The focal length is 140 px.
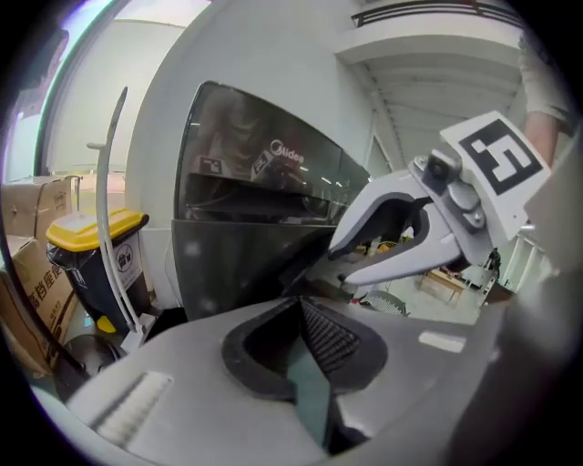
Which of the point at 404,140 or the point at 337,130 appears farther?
the point at 404,140

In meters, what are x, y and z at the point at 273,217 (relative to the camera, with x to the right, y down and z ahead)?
(-0.024, -0.020, 0.159)

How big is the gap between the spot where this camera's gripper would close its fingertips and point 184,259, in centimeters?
12.0

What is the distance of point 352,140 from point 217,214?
1.89m

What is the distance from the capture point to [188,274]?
12.0 centimetres

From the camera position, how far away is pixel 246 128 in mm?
106

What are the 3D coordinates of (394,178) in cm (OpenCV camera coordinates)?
(10.1, -5.6, 11.4)

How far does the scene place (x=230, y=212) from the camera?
12.6cm

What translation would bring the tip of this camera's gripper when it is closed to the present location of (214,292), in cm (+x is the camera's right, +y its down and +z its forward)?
(-10.4, 1.7, 3.4)

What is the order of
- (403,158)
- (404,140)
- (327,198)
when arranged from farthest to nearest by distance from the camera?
(403,158)
(404,140)
(327,198)

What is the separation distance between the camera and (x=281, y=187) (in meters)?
0.15

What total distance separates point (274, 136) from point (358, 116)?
2.01 meters

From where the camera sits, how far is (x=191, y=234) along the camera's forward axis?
111 mm

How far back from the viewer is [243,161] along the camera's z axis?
4.59 inches

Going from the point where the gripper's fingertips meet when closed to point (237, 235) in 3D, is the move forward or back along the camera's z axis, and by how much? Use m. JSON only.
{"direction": "forward", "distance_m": 0.028}

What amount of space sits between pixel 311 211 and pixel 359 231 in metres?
0.08

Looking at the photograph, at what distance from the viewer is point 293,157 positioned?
0.15 metres

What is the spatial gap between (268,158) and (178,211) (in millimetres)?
99

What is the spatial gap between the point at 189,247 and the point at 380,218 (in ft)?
0.68

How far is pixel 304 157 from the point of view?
15.6cm

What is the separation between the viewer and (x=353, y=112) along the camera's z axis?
4.055 ft

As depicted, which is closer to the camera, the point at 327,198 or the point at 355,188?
the point at 327,198

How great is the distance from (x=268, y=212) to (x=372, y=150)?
2947 mm

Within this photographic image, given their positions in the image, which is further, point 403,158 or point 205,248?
point 403,158

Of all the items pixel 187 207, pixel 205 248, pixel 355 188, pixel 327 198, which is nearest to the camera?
pixel 187 207

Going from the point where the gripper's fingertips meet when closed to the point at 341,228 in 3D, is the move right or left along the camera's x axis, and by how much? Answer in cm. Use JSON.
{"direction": "right", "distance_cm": 4.1}

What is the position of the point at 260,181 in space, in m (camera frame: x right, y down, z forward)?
(-0.034, -0.055, 0.135)
